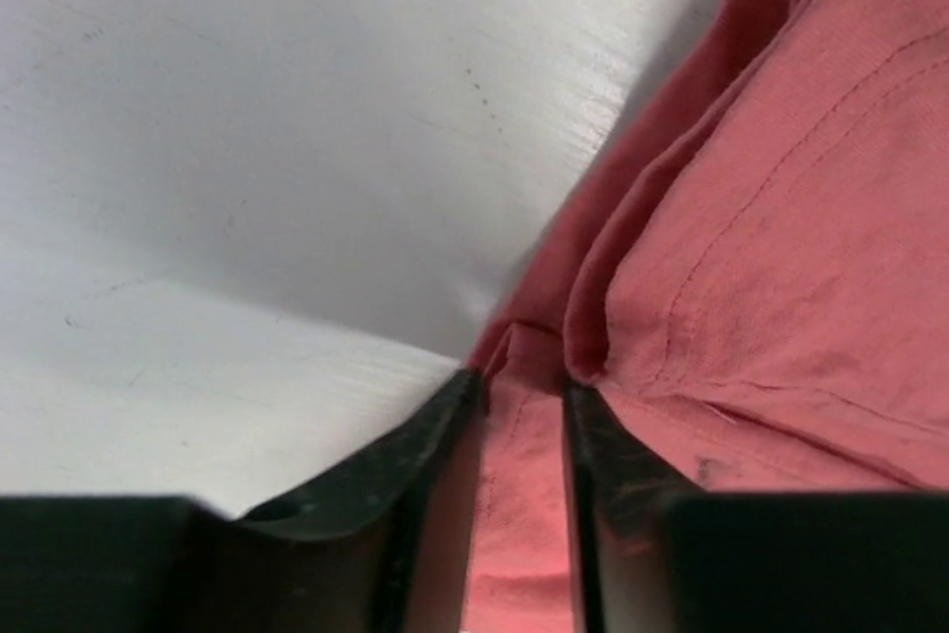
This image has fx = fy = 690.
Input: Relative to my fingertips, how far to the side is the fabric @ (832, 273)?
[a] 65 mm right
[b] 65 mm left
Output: a
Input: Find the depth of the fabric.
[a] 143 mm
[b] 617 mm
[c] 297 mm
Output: a
